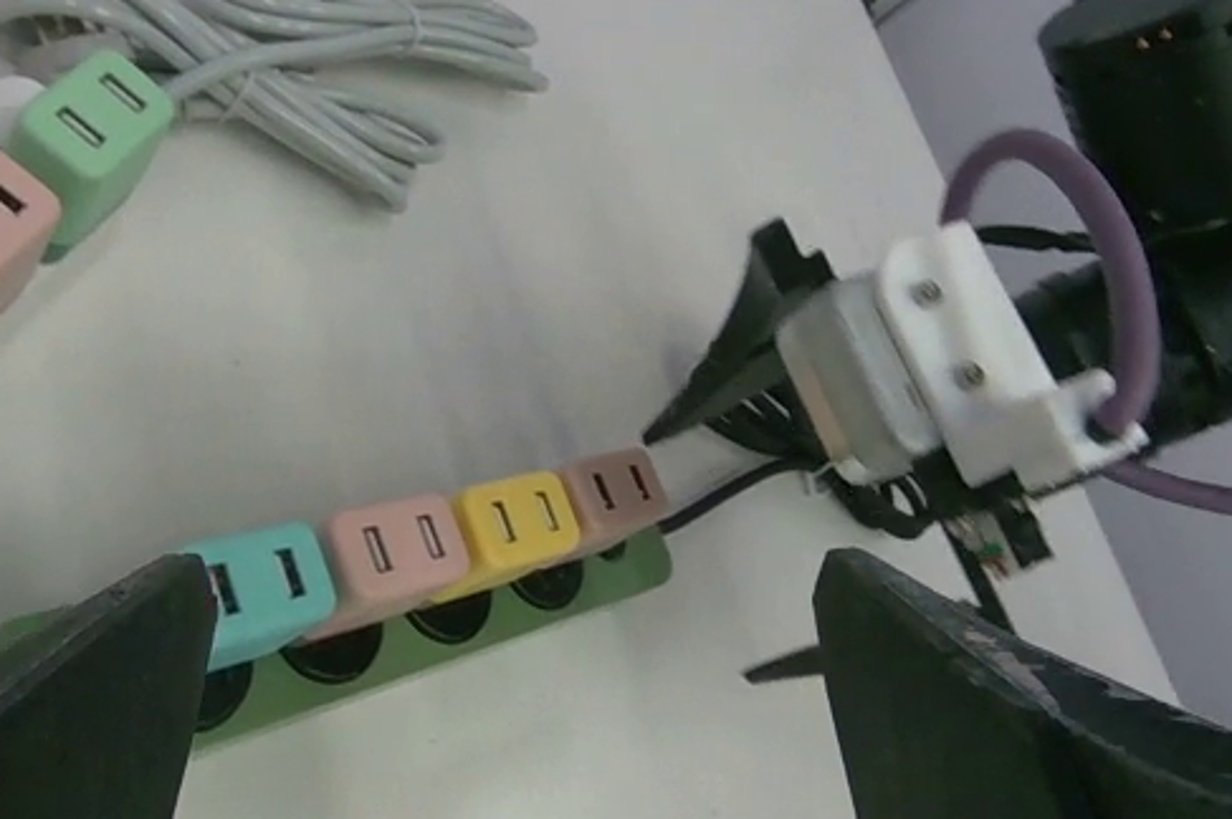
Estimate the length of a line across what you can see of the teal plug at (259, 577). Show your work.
True size ≈ 2.9 cm
Edge pixels: (249, 531), (277, 649)
Size in the image = sqrt((277 - 249)^2 + (649 - 531)^2) = 121 px
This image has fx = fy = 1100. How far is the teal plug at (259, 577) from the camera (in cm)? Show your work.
Distance from the camera = focal length * true size / size in the image = 1100 * 2.9 / 121 = 26.4 cm
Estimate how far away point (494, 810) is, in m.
0.362
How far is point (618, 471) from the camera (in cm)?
35.3
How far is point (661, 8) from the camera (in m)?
0.660
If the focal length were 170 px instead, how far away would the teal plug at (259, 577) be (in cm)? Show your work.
Distance from the camera = focal length * true size / size in the image = 170 * 2.9 / 121 = 4.1 cm
